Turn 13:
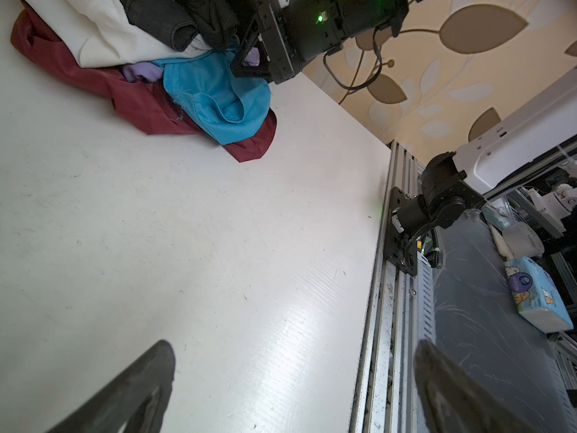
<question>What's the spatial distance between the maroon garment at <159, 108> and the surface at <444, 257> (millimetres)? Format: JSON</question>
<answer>{"result_mm": 572}</answer>
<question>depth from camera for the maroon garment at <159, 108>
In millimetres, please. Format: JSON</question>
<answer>{"result_mm": 304}</answer>
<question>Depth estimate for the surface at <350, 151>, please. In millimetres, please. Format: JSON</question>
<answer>{"result_mm": 538}</answer>
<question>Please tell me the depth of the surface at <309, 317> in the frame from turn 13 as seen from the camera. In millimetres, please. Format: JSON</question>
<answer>{"result_mm": 298}</answer>
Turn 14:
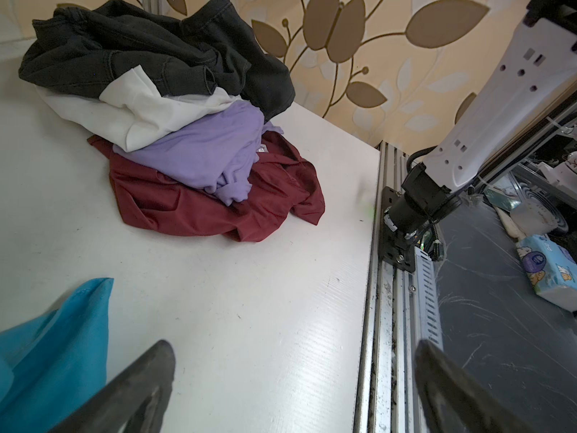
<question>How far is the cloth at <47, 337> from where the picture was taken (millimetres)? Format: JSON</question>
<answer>{"result_mm": 219}</answer>
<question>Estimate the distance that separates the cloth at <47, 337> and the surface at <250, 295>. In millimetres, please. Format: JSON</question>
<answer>{"result_mm": 188}</answer>
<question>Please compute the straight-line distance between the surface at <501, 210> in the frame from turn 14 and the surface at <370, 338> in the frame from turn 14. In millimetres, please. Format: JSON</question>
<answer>{"result_mm": 638}</answer>
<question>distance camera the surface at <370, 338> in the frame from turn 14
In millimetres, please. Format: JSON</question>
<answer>{"result_mm": 331}</answer>
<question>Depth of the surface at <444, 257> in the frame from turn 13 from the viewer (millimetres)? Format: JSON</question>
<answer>{"result_mm": 506}</answer>
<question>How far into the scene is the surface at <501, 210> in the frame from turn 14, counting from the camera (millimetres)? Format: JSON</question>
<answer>{"result_mm": 683}</answer>
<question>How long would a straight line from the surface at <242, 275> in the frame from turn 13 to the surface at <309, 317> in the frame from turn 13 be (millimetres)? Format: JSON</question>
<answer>{"result_mm": 96}</answer>
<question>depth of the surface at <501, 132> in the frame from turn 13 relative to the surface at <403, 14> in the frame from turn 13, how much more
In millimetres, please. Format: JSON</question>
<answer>{"result_mm": 84}</answer>
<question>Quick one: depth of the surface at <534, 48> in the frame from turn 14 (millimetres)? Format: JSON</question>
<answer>{"result_mm": 224}</answer>
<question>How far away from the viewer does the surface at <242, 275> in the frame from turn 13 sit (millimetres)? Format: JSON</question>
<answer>{"result_mm": 283}</answer>
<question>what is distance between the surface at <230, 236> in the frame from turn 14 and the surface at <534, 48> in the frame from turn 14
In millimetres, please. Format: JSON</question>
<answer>{"result_mm": 389}</answer>
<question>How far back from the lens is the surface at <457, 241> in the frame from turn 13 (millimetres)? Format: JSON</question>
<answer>{"result_mm": 566}</answer>
